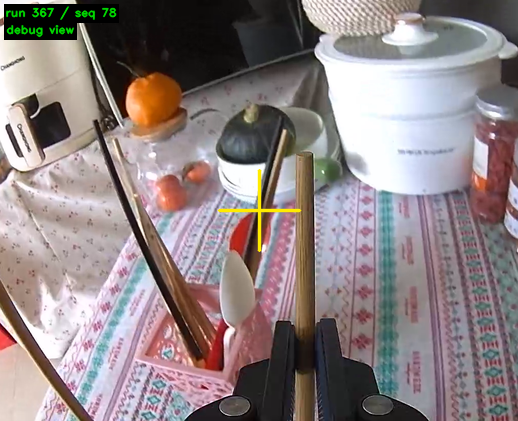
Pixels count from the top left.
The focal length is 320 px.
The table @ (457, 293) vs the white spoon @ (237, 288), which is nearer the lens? The white spoon
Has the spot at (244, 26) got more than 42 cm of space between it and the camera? Yes
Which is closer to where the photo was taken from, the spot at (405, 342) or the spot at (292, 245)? The spot at (405, 342)
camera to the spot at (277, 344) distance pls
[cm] 10.3 cm
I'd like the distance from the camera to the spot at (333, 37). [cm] 47.0 cm
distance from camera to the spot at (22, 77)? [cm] 56.4 cm
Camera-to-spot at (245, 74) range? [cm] 68.5 cm
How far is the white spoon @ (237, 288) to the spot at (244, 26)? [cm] 52.1 cm
